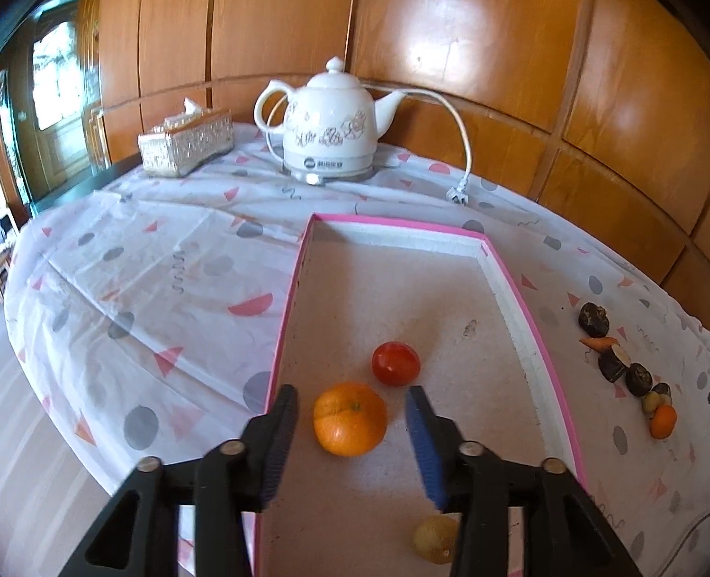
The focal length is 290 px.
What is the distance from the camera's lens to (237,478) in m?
0.060

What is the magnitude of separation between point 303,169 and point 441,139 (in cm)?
25.2

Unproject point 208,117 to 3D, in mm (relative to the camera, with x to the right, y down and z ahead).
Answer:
(-275, -334, 435)

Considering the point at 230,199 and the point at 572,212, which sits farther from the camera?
the point at 572,212

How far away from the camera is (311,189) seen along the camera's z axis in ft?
1.245

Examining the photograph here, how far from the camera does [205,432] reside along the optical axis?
0.474ft

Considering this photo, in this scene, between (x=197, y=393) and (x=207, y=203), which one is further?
(x=207, y=203)

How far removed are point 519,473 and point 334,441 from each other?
9.3 cm

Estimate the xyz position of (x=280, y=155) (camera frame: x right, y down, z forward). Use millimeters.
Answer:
(-132, -242, 476)

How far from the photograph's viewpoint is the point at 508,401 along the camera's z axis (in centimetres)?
18.1

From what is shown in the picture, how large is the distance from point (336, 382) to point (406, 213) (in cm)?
23.0

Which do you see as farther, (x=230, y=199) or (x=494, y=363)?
(x=230, y=199)

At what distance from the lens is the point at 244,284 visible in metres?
0.245

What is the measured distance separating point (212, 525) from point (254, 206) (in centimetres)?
35.2

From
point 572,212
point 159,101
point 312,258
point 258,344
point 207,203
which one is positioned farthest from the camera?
point 159,101

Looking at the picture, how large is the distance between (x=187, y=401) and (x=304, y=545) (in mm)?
116

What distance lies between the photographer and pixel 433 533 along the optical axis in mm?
99

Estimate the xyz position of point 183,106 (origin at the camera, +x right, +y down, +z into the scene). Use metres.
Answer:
(-0.470, -0.526, 0.593)

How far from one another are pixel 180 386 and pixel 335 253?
0.598ft

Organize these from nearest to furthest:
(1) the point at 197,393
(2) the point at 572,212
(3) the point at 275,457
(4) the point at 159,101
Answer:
1. (3) the point at 275,457
2. (1) the point at 197,393
3. (2) the point at 572,212
4. (4) the point at 159,101

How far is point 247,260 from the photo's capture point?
271mm

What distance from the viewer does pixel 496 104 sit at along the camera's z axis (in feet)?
1.243

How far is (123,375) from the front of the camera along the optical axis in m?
0.159
